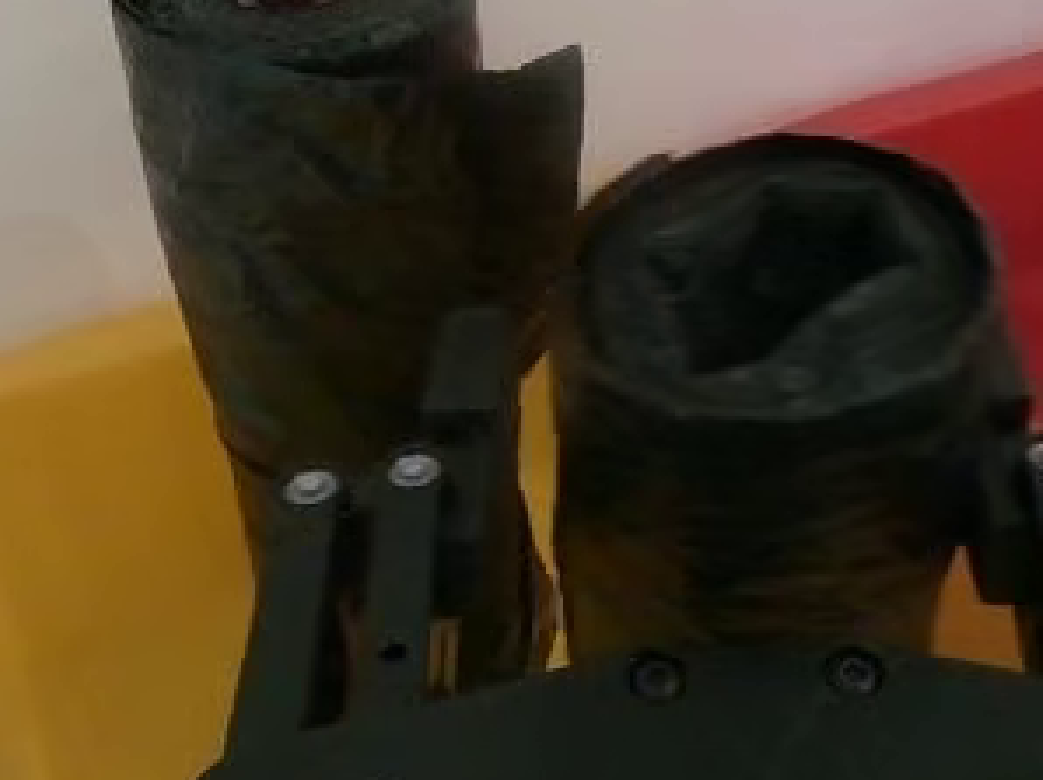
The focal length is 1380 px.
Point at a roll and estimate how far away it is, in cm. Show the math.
Position in the image: (775, 306)
Edges: (558, 399), (992, 390)
Size in pixels = sqrt((992 - 558)^2 + (399 - 390)^2) = 434 px
Actual size ≈ 4.7 cm
Depth = focal length * actual size / size in pixels = 1380 * 4.7 / 434 = 14.9 cm
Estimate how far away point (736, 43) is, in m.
0.324
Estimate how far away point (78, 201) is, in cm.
25.9
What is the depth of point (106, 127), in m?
0.255
